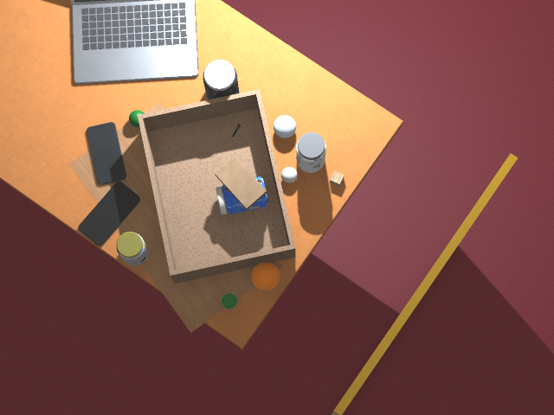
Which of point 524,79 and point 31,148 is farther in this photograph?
point 524,79

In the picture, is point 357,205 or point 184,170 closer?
point 184,170

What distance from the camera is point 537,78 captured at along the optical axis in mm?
4076

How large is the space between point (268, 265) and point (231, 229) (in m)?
0.146

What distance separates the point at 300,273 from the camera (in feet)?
12.949

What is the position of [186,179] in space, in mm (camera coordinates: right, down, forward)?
(-223, -69, 3145)

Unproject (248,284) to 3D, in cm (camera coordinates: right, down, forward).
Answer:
(-6.8, 18.8, 308.9)

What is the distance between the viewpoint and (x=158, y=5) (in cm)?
323.4

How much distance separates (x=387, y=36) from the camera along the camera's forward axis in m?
4.111

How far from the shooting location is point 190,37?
10.549ft

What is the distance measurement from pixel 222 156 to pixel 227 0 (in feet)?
3.708

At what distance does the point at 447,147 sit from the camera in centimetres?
402.9

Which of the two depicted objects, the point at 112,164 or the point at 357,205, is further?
the point at 357,205

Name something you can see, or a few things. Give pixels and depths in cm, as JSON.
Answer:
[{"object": "jar", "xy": [132, 248], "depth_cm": 300.2}]

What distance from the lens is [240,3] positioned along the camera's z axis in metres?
4.141

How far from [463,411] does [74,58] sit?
159.8cm

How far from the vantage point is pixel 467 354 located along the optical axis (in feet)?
12.753

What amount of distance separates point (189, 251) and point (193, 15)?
60.7cm
